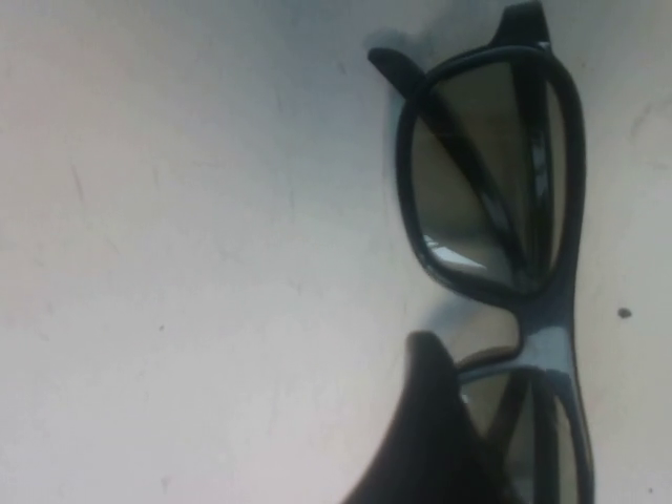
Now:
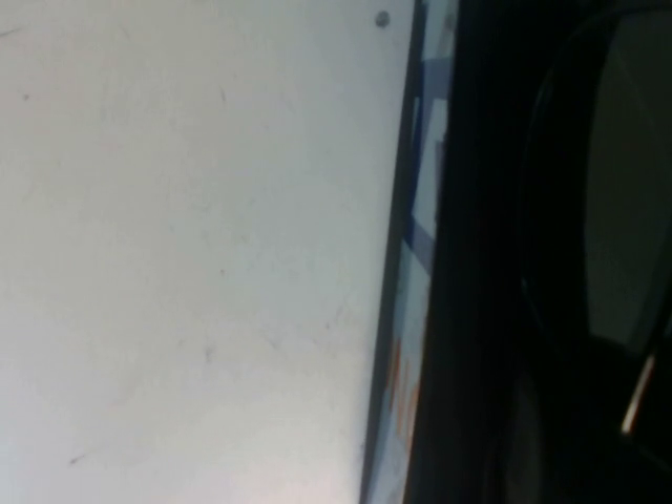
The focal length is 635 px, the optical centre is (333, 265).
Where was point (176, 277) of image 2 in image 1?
out of view
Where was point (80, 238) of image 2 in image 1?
out of view
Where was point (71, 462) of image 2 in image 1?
out of view
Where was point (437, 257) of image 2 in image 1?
moved
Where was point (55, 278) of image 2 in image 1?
out of view
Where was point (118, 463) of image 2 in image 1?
out of view
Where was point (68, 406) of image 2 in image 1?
out of view
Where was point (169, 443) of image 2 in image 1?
out of view
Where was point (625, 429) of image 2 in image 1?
on the gripper
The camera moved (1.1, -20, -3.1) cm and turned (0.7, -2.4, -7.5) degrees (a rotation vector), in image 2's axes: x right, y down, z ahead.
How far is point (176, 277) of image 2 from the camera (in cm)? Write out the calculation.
Match in image 1: out of view, so can't triangulate
Depth ~ 15.4 cm
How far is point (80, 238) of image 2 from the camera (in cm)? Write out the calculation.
Match in image 1: out of view, so can't triangulate
Depth ~ 15.1 cm
